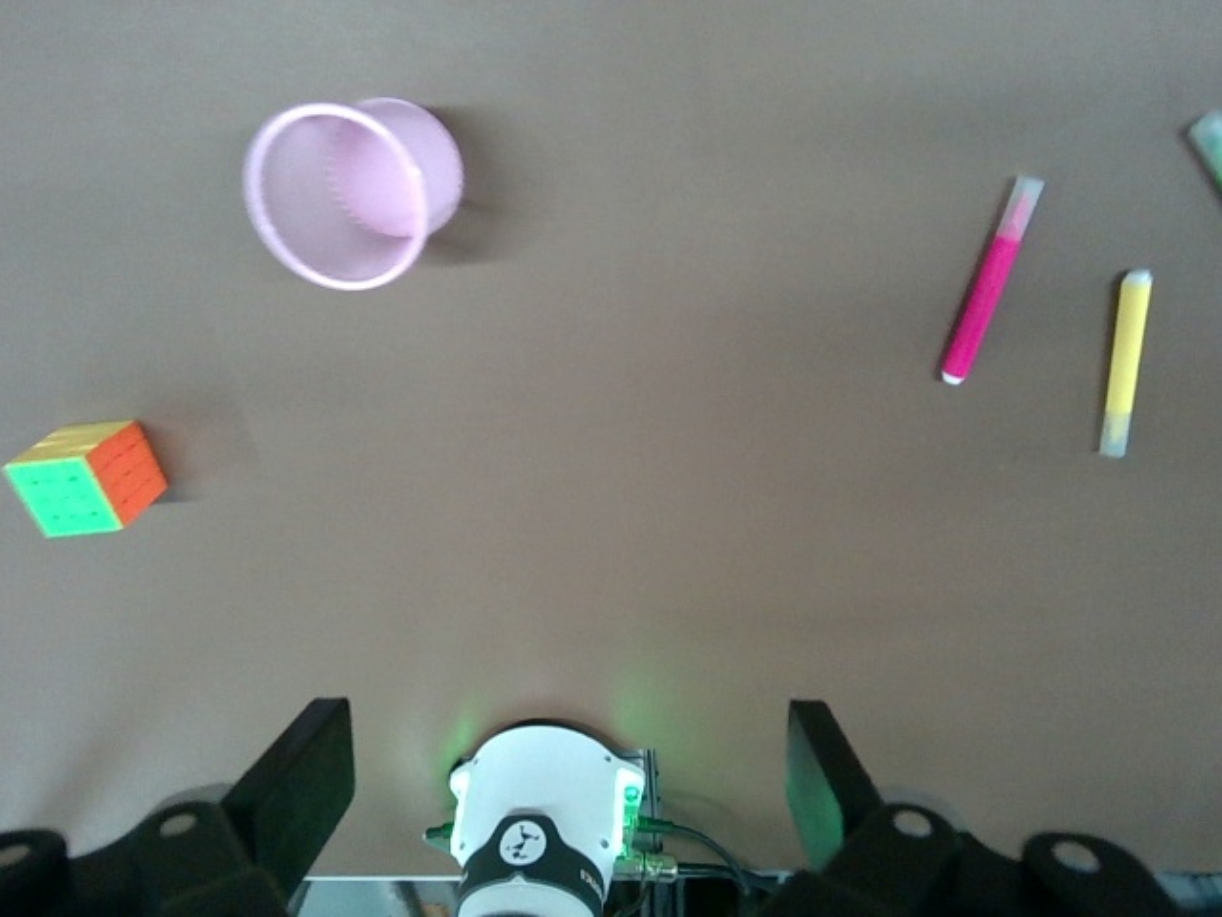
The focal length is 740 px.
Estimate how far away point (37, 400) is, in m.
0.541
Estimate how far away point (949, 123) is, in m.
0.430
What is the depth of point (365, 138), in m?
0.427
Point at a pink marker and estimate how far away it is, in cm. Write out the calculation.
Location: (995, 272)
Opposite edges: (949, 383), (1032, 178)
Span in the image = sqrt((1032 - 949)**2 + (383 - 178)**2) = 221 px
Real span ~ 13.2 cm
Depth = focal length * real span / span in the image = 740 * 13.2 / 221 = 44.2 cm
